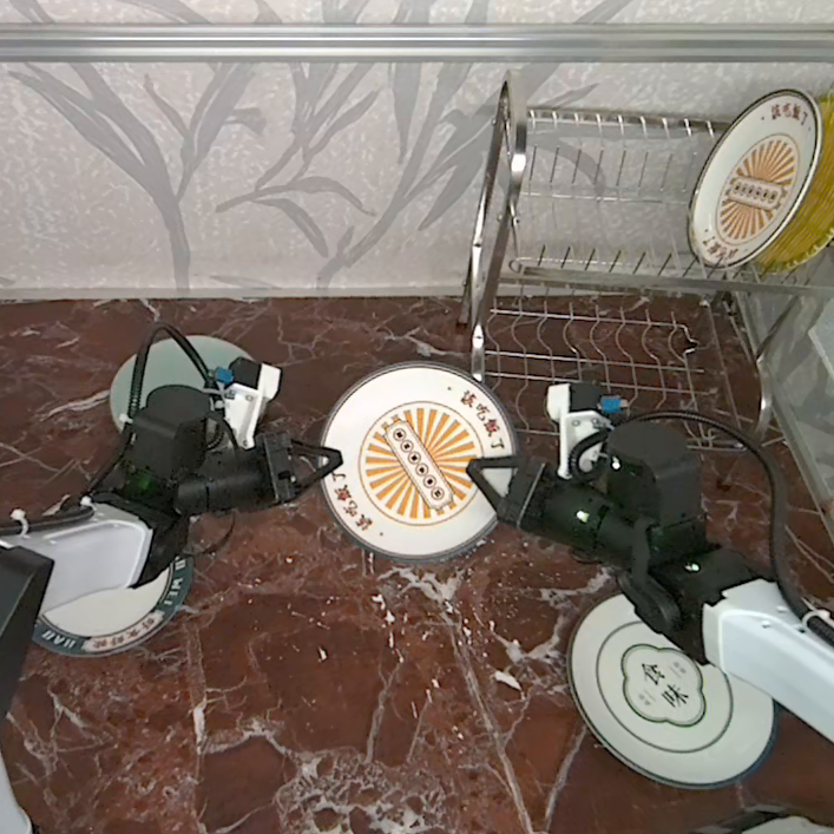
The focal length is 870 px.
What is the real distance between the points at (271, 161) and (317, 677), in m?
0.632
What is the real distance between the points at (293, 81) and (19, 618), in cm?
74.2
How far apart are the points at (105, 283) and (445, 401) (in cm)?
60.8
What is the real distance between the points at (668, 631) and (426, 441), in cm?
29.0
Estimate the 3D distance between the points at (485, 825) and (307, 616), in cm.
26.2
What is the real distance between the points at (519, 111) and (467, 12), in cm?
20.8
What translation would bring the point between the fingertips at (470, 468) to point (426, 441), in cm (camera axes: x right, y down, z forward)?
-4.1, -2.5, 1.5
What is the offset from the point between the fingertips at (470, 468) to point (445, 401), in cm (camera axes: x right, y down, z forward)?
-2.1, -6.5, 2.1
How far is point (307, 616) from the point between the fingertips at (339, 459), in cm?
18.6
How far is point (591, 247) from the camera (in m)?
1.231
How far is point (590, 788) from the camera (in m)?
0.828
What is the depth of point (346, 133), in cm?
109.2
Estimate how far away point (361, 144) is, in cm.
110.2
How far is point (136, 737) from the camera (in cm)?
85.3
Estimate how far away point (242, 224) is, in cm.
119.7
